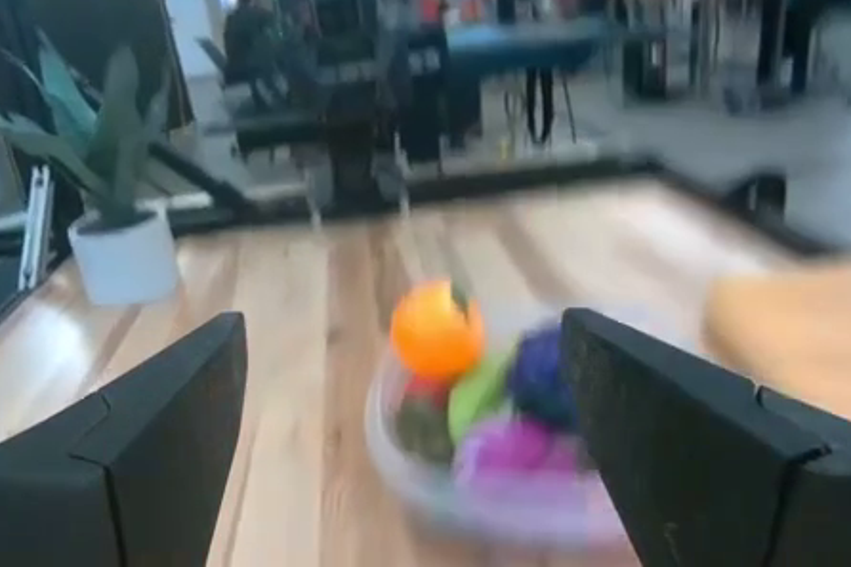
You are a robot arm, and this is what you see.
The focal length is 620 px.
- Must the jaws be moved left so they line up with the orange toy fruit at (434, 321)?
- nope
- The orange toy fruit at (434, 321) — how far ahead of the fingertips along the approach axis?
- Along the tool axis, the orange toy fruit at (434, 321) sits beyond the tool tip by 8 inches.
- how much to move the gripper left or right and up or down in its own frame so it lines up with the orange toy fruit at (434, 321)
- Aligning the claw with the orange toy fruit at (434, 321) in the gripper's own frame takes 1 inch right and 5 inches down.
